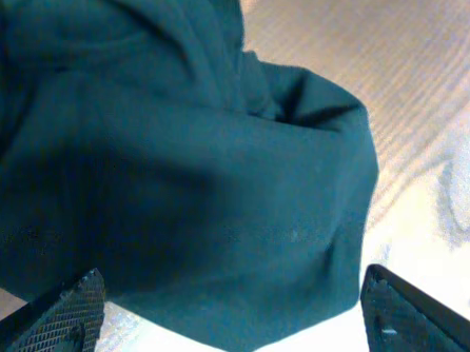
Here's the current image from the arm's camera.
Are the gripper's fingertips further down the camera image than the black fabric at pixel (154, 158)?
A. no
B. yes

B.

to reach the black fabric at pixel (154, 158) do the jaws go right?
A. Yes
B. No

B.

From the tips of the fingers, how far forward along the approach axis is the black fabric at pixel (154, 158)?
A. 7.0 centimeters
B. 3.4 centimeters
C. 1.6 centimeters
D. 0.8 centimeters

A.

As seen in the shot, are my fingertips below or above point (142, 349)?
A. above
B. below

A.

